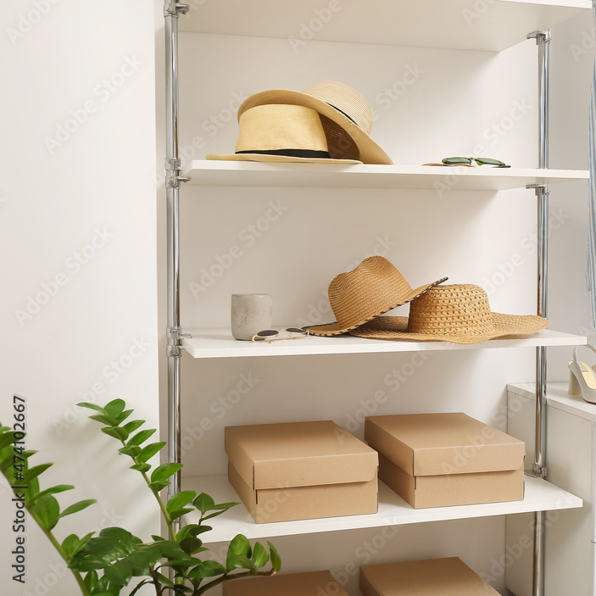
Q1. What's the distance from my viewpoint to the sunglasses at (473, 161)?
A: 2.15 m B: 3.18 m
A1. A

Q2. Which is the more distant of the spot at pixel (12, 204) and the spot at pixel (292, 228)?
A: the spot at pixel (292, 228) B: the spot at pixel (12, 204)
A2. A

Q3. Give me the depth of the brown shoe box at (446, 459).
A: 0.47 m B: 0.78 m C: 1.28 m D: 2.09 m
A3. D

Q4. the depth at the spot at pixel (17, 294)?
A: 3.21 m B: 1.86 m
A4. B

